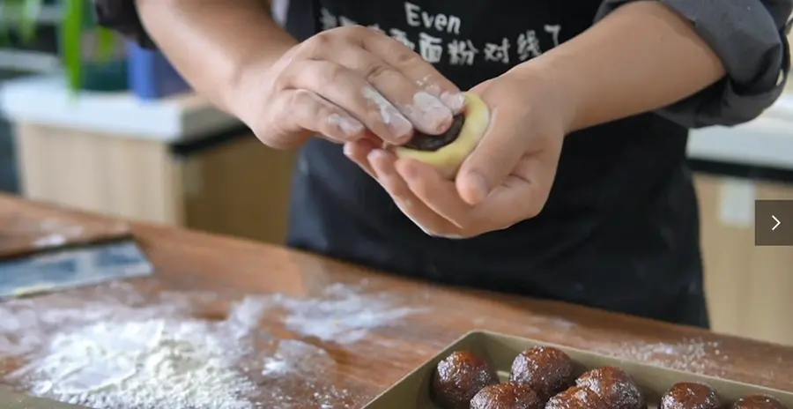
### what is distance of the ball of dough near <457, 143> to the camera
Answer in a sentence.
Looking through the camera, the ball of dough near <457, 143> is about 96.1 cm away.

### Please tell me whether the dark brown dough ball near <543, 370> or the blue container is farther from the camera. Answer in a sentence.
Of the dark brown dough ball near <543, 370> and the blue container, the one with the larger depth is the blue container.

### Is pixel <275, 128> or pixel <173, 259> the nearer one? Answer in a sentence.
Between pixel <173, 259> and pixel <275, 128>, the nearer to the camera turns out to be pixel <275, 128>.

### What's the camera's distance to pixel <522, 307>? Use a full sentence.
The distance from the camera to pixel <522, 307> comes out to 118.6 cm.

